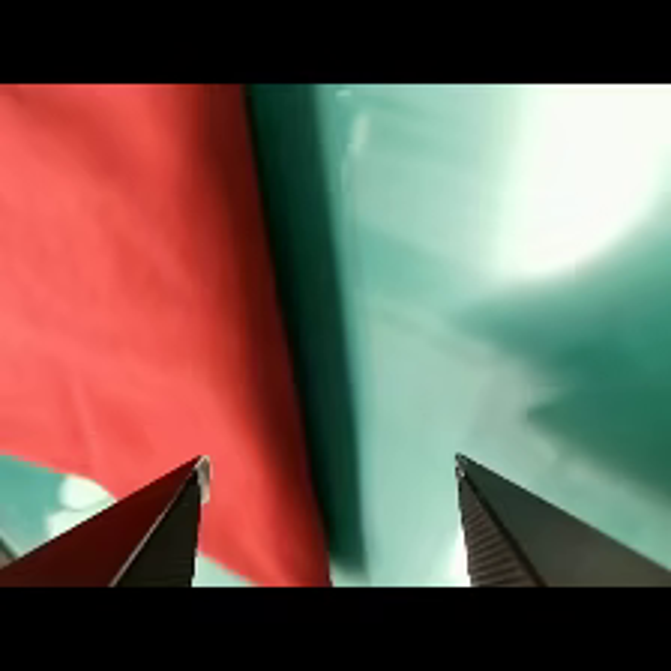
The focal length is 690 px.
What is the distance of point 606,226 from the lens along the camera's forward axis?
0.414 ft

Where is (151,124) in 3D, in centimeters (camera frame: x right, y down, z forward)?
(-3.5, -6.1, 17.0)

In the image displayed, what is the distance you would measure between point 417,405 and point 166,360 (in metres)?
0.08

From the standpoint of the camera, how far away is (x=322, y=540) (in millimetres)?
221

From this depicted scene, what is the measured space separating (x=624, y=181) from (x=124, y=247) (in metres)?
0.14

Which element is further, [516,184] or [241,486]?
[241,486]

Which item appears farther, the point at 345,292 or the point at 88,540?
the point at 345,292

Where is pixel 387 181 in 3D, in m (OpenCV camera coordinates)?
(0.022, -0.043, 0.153)

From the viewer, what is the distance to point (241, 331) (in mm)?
187

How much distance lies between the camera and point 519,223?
0.14 meters

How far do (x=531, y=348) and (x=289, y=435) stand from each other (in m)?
0.08

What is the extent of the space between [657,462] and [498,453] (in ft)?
0.12

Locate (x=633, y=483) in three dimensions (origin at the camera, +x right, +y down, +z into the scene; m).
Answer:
(0.071, 0.023, 0.143)

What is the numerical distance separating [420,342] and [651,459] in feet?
0.18

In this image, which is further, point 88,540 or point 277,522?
point 277,522

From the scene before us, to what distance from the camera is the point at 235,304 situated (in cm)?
18.4

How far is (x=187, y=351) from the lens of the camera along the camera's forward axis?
204 mm

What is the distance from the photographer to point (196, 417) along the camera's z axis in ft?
0.72

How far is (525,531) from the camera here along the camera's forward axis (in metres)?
0.13

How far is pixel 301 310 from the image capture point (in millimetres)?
188
